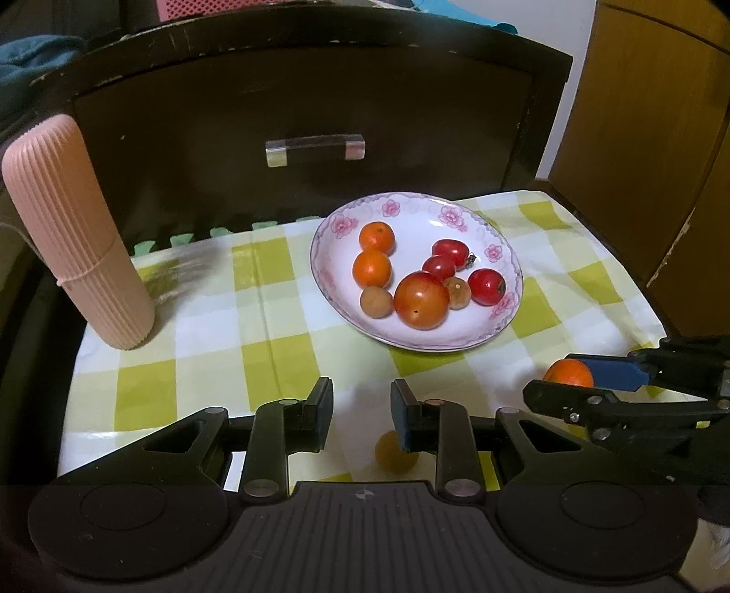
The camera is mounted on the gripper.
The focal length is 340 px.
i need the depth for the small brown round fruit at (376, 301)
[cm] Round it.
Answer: ~26 cm
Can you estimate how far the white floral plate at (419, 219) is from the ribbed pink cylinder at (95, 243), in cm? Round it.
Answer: ~30 cm
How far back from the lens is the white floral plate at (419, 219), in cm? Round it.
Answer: ~34 cm
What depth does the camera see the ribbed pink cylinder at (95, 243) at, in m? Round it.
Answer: ~0.17 m
